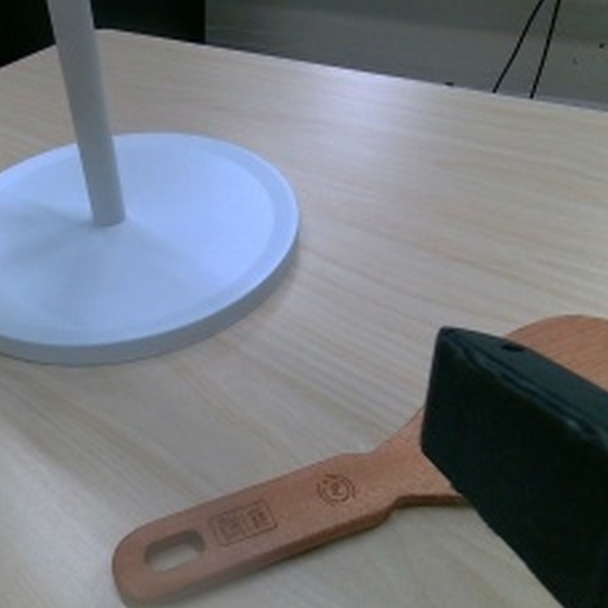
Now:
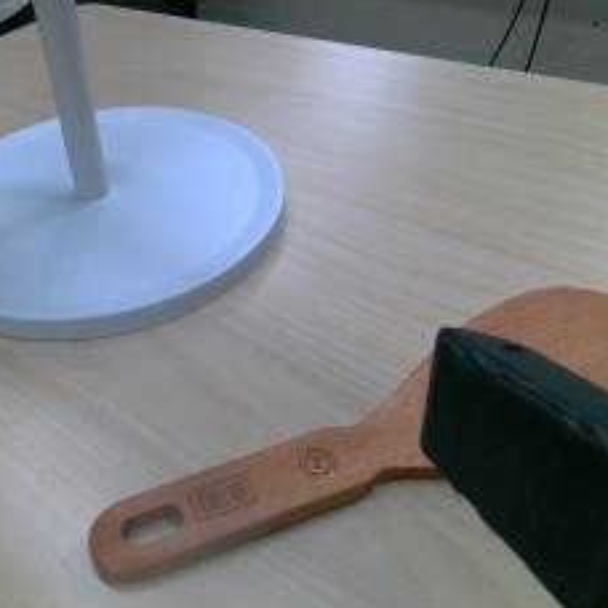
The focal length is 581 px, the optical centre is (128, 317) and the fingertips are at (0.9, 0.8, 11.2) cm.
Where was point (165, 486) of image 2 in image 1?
[187, 511]
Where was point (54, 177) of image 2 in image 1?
[72, 201]
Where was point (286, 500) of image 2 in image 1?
[305, 526]
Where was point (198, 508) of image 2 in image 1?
[219, 533]
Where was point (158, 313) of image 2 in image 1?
[176, 338]
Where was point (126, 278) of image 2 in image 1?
[145, 303]
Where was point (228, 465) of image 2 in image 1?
[246, 491]
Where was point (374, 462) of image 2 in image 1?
[392, 489]
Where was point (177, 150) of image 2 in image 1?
[192, 175]
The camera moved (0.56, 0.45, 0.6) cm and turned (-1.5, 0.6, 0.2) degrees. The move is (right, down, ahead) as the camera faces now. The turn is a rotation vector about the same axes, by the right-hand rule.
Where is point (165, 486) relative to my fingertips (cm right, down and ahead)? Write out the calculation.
Match in image 1: (187, 511)
Lens distortion: small
Corrected for the turn = (187, 511) rotated by (1.5, -0.6, -0.2) degrees = (181, 494)
Shift in x = 181 - 165 = 16 px
Pixels from centre = 181 - 128 = 53 px
Depth = (focal length * move right - pixels from centre * move ahead) / shift = (581 * 0.56 - 53 * 0.6) / 16 = (325.36 - 31.8) / 16 = 293.56 / 16 = 18.3 cm
Right of the camera = (x - centre x) * depth / focal length = (165 - 128) * 18.3 / 581 = 1.2 cm
Down from the camera = (y - centre y) * depth / focal length = (486 - 317) * 18.3 / 581 = 5.3 cm
Offset = (right, down, depth) - fingertips = (1.2, 5.3, 18.3) - (0.9, 0.8, 11.2) = (0.3, 4.5, 7.1) cm
If I closed now, would that point be between the fingertips? no
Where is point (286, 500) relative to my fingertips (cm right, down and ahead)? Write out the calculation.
Match in image 1: (305, 526)
Lens distortion: small
Corrected for the turn = (305, 526) rotated by (1.5, -0.6, -0.2) degrees = (298, 508)
Shift in x = 298 - 286 = 12 px
Pixels from centre = 298 - 128 = 170 px
Depth = (focal length * move right - pixels from centre * move ahead) / shift = (581 * 0.56 - 170 * 0.6) / 12 = (325.36 - 102) / 12 = 223.36 / 12 = 18.6 cm
Right of the camera = (x - centre x) * depth / focal length = (286 - 128) * 18.6 / 581 = 5.1 cm
Down from the camera = (y - centre y) * depth / focal length = (500 - 317) * 18.6 / 581 = 5.9 cm
Offset = (right, down, depth) - fingertips = (5.1, 5.9, 18.6) - (0.9, 0.8, 11.2) = (4.2, 5.1, 7.4) cm
If I closed now, would that point be between the fingertips? no
